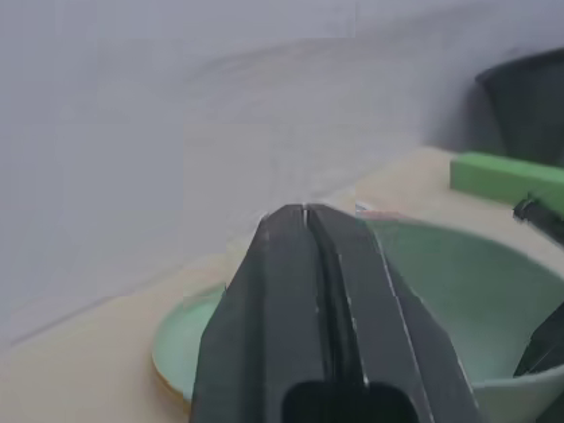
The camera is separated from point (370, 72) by 0.882 metres.
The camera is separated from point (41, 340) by 0.630 metres.
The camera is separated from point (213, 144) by 0.735 metres.
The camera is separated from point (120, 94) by 0.632 metres.
